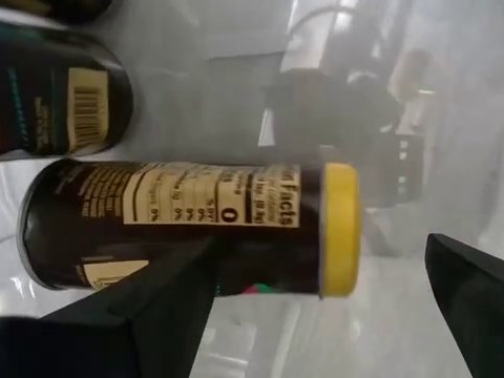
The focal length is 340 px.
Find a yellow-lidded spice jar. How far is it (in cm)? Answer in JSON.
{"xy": [189, 227], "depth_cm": 11.0}
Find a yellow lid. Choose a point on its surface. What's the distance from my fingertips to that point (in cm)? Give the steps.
Where the fingertips would meet: pixel (326, 251), depth: about 11.0 cm
Yellow lid: pixel (340, 227), depth: about 10.8 cm
Forward = object depth - fingertip depth = 10.8 - 11.0 = -0.2 cm
Right of the fingertips: about 0.4 cm
Down from the fingertips: about -0.8 cm
Straight-line distance = sqrt(forward^2 + right^2 + down^2) = sqrt((-0.2)^2 + 0.4^2 + (-0.8)^2) = 0.9 cm
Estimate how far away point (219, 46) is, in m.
0.15
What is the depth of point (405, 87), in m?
0.16
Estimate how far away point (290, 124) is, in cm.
16.1
